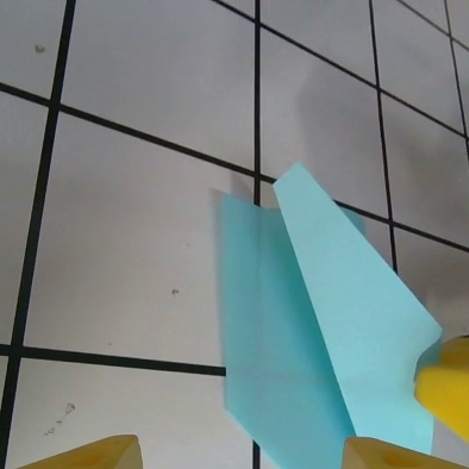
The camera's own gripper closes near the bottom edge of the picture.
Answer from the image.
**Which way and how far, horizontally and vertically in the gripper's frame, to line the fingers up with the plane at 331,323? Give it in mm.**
To line the gripper up with the plane at 331,323 in its own frame, it should move 42 millimeters to the right and 36 millimeters down.

